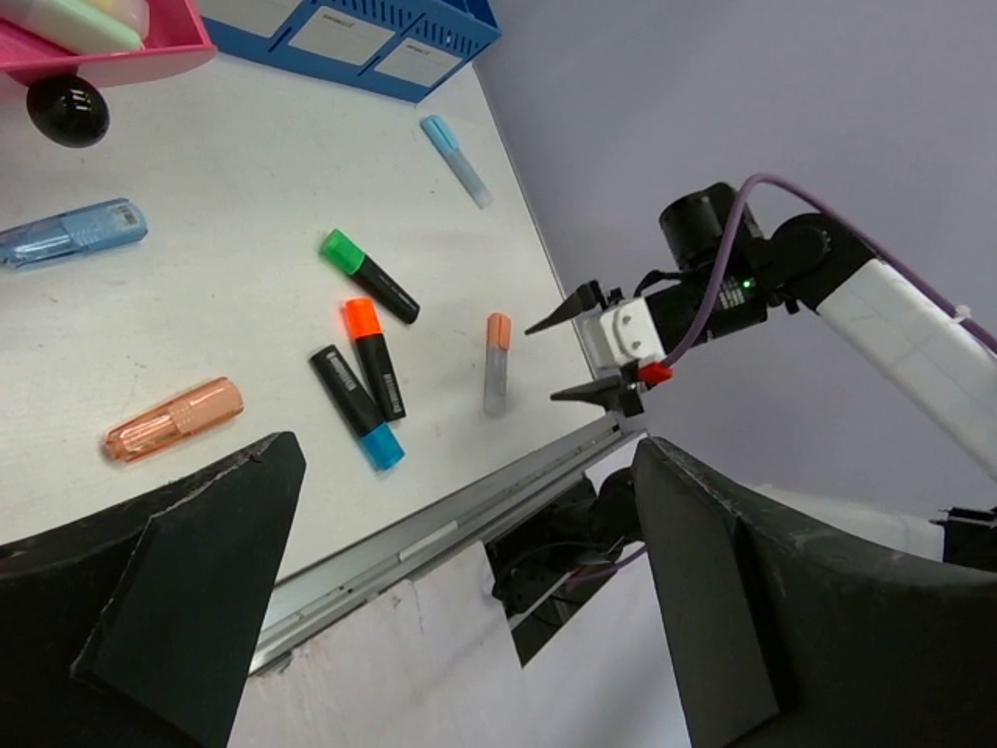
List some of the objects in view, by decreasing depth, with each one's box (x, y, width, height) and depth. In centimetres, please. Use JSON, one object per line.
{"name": "light blue marker", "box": [421, 115, 73, 94], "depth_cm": 67.8}
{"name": "orange capped clear marker", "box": [483, 313, 28, 103], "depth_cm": 65.1}
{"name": "blue plastic basket", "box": [199, 0, 301, 101], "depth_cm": 57.4}
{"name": "black highlighter green cap", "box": [319, 229, 102, 95], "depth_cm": 50.6}
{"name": "black highlighter blue cap", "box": [360, 424, 45, 47], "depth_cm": 47.8}
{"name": "orange capped clear marker", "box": [106, 377, 137, 84], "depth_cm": 38.1}
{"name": "light blue marker", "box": [0, 198, 148, 70], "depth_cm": 35.9}
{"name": "pink plastic bin", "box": [0, 0, 217, 98], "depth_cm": 31.8}

